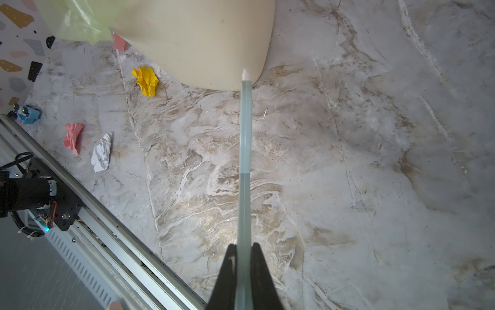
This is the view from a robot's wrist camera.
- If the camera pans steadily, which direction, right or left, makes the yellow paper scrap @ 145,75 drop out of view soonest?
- Right.
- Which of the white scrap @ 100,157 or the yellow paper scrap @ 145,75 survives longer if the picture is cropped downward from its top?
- The white scrap.
